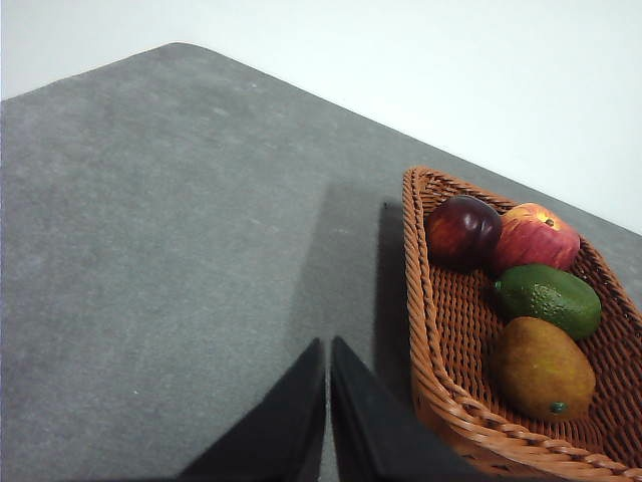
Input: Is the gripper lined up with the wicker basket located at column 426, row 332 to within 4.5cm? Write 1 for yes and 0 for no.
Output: 0
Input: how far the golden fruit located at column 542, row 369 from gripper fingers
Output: Roughly 19.5cm.
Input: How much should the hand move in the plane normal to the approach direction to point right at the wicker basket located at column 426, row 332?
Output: Right by 5.0cm, then down by 5.7cm.
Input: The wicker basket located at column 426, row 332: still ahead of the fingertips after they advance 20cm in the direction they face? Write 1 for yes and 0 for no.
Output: 0
